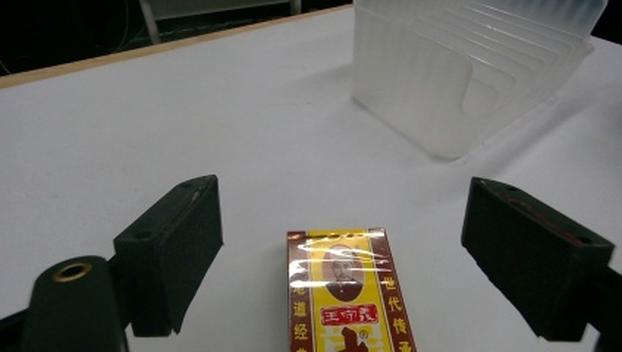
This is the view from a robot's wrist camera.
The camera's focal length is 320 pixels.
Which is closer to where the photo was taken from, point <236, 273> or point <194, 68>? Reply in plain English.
Point <236, 273> and point <194, 68> differ in depth, and the closer of them is point <236, 273>.
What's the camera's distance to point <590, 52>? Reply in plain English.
Looking through the camera, point <590, 52> is about 312 mm away.
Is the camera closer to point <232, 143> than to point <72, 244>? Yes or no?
No
